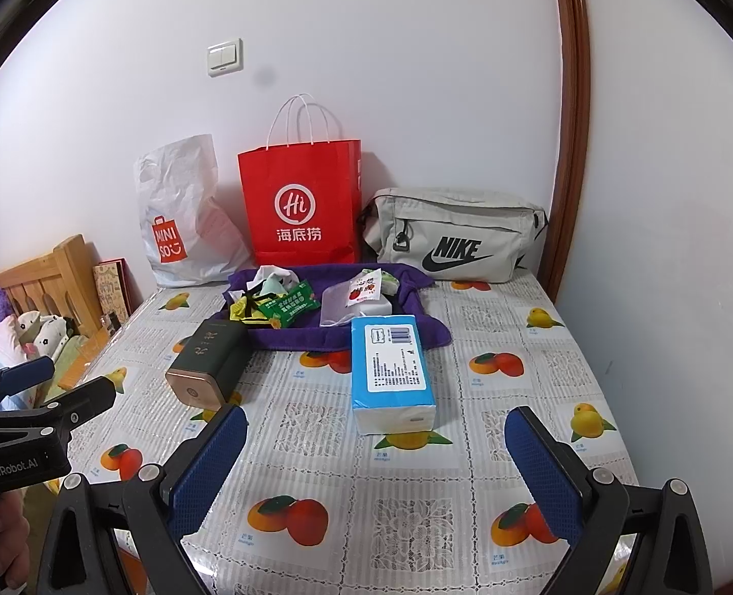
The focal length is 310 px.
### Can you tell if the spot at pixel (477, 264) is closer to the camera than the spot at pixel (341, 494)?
no

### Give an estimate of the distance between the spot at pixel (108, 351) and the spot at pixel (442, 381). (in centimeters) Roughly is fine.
62 centimetres

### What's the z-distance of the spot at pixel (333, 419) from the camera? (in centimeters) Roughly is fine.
36 centimetres

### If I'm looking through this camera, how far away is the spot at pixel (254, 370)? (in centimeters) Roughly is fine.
43 centimetres

